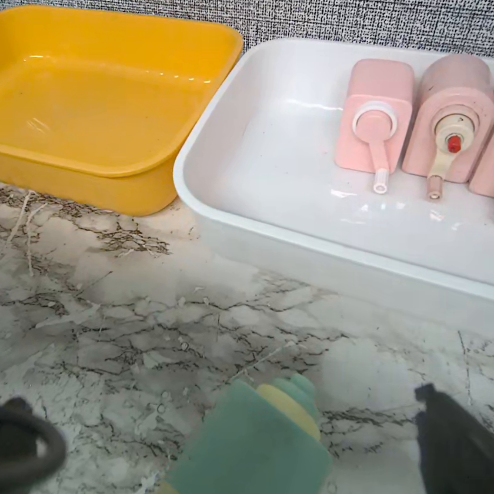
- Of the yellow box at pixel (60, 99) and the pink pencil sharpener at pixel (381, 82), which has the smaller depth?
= pink pencil sharpener
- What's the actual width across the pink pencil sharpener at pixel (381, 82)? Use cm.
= 5.5
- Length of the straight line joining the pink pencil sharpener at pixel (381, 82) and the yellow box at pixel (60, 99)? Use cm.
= 38.8
